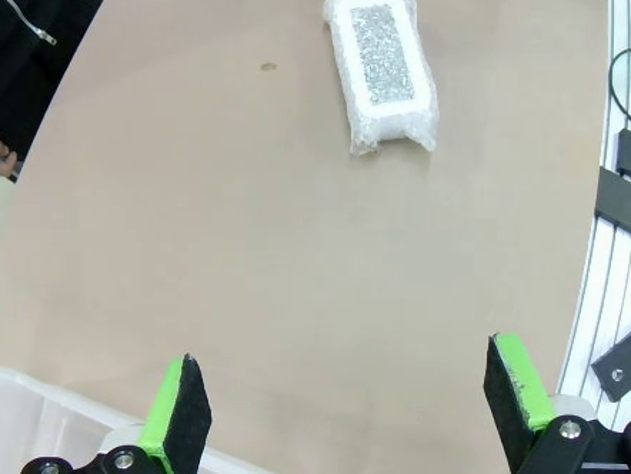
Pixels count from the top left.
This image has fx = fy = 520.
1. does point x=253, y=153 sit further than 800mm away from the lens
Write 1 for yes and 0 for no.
0
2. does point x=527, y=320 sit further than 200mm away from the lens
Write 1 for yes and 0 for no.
1
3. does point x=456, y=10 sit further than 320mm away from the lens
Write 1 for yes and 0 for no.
1
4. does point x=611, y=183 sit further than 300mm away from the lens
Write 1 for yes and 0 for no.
1
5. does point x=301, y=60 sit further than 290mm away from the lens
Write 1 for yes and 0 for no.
1
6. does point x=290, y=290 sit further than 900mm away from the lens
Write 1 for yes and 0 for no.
0
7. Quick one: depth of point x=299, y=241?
478mm
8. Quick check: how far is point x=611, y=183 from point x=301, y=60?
423mm
